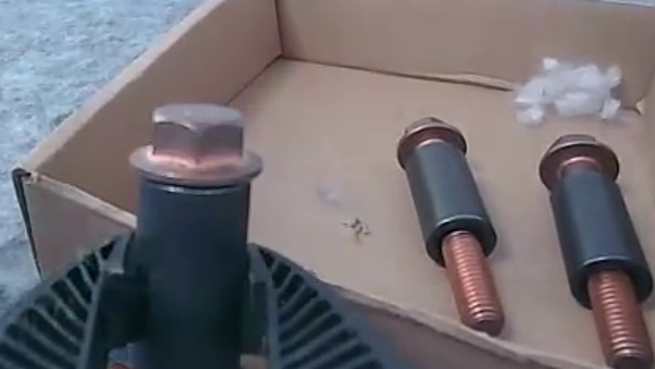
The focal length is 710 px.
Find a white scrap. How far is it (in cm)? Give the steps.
Position in the image: (571, 87)
Opposite edges: (565, 62), (570, 116)
Apparent size = sqrt((570 - 565)**2 + (116 - 62)**2) = 54 px
Real size ~ 1.8 cm
Distance = focal length * real size / apparent size = 710 * 1.8 / 54 = 23.7 cm
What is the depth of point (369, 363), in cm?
9.1
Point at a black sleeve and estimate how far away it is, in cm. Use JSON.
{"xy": [187, 258], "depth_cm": 10.9}
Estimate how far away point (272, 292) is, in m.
0.107
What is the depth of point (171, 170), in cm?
10.6
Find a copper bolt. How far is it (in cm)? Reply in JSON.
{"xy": [196, 136], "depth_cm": 10.7}
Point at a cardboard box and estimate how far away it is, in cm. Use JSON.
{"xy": [453, 37], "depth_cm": 26.8}
